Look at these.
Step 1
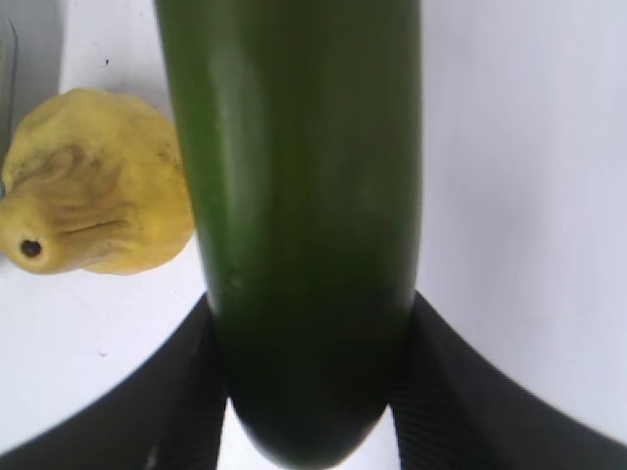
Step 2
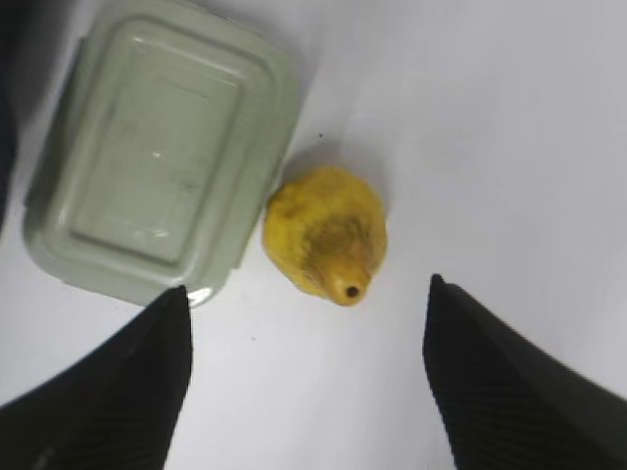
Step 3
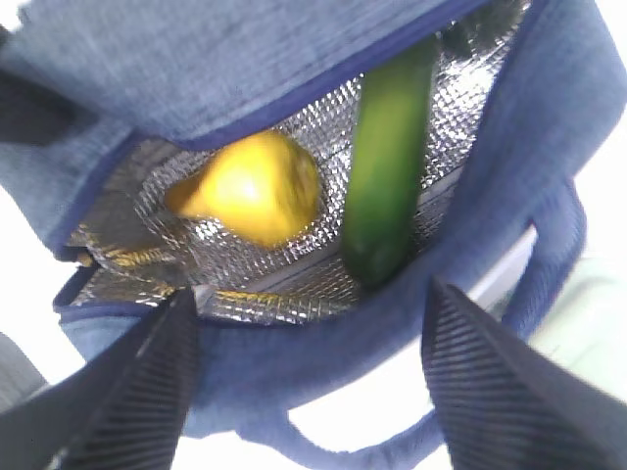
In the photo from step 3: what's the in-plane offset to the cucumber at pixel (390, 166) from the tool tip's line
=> Roughly 3.9 cm right and 0.2 cm up.
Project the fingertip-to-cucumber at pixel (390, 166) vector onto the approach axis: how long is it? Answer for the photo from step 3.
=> About 11.4 cm, forward only.
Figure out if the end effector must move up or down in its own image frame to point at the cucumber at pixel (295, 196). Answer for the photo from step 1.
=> Should be up.
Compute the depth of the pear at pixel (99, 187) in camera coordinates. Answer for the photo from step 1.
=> It's roughly 15.4 cm from the lens.
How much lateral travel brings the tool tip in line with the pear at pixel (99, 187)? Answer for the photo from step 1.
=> Roughly 6.6 cm left for the pear at pixel (99, 187).
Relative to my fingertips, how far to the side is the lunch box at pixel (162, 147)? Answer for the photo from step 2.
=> It comes to 6.9 cm left.
